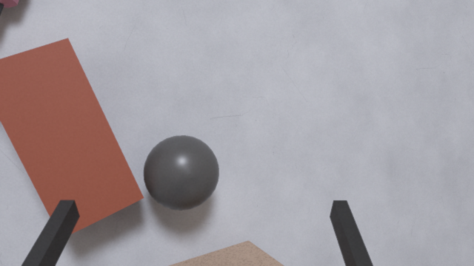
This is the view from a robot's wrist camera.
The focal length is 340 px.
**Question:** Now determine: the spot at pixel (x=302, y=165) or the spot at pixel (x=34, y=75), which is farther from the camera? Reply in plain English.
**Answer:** The farther one is the spot at pixel (x=302, y=165).

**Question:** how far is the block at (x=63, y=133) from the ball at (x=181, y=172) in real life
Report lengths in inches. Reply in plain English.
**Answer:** Estimated: 2.4 inches.

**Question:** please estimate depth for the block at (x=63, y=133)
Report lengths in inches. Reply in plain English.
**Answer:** Maybe 6.7 inches.

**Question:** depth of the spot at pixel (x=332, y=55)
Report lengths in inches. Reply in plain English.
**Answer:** Roughly 10.2 inches.

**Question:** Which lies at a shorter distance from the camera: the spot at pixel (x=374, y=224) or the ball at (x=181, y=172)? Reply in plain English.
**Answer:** The ball at (x=181, y=172) sits closer.

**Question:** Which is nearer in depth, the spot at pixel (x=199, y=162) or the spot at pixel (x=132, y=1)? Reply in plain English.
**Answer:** That would be the spot at pixel (x=199, y=162).

